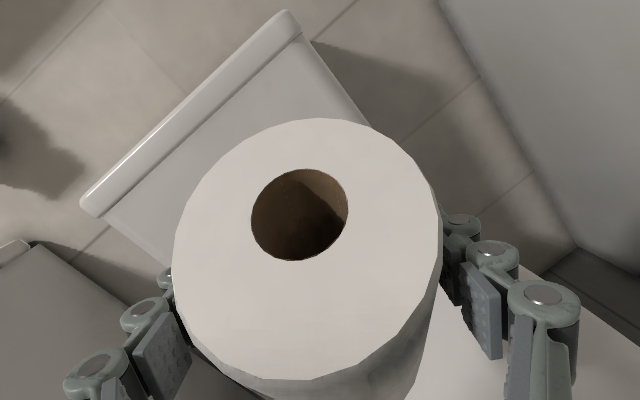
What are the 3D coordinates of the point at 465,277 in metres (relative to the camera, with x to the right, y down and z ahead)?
(0.043, 0.023, 0.095)

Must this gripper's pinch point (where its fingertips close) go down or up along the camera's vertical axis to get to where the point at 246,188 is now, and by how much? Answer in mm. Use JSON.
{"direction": "up", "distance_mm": 29}

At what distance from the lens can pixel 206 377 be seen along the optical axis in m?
0.710

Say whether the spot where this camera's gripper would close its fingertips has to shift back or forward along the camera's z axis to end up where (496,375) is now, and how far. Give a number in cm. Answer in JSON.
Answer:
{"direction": "forward", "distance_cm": 11.1}

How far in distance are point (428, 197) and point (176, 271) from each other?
83 mm

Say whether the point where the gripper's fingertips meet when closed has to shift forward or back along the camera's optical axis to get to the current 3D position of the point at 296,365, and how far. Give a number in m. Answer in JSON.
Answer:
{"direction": "back", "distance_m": 0.070}

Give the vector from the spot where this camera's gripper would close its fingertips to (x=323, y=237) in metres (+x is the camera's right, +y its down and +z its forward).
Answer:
(0.002, -0.006, 0.009)

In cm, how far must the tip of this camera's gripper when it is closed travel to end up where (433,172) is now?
57.9

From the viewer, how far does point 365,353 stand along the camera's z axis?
7.7 cm

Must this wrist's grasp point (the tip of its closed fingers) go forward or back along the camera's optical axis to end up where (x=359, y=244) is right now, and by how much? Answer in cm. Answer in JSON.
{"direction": "back", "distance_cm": 5.1}

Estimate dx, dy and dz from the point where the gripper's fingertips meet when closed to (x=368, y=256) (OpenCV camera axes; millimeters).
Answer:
(14, -8, -54)

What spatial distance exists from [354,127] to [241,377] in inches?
3.82

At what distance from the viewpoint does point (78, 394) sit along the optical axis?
3.17 inches

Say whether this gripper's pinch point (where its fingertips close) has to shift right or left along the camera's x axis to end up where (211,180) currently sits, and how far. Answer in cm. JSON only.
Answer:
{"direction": "left", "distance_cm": 4.2}

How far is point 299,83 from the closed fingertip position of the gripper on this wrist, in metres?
0.314

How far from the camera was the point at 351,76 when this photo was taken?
58.8cm

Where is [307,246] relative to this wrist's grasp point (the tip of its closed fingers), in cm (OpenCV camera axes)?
(-0.6, -0.2, 1.2)

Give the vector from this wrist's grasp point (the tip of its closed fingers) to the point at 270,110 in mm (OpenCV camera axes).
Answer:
(-63, -139, 267)

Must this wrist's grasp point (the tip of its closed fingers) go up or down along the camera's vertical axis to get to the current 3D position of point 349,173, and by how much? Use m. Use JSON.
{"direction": "up", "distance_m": 0.034}

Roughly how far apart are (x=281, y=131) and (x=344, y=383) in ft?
0.326
